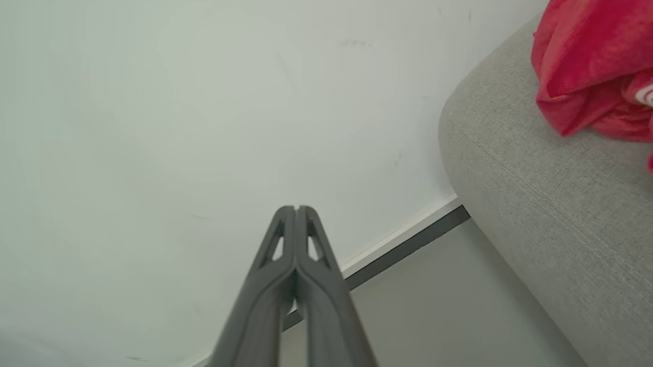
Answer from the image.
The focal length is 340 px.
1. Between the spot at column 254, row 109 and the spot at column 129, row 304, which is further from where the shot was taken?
The spot at column 129, row 304.
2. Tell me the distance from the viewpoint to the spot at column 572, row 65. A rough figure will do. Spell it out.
Twenty-two centimetres.
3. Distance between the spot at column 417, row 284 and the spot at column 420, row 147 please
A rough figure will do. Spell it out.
Twenty-six centimetres.
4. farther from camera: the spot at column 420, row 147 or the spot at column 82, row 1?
The spot at column 420, row 147.
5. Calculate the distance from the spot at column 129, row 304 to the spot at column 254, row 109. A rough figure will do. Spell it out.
Fifty-three centimetres.
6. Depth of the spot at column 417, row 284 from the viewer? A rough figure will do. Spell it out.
Sixty-six centimetres.
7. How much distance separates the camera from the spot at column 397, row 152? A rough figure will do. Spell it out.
Sixty-one centimetres.
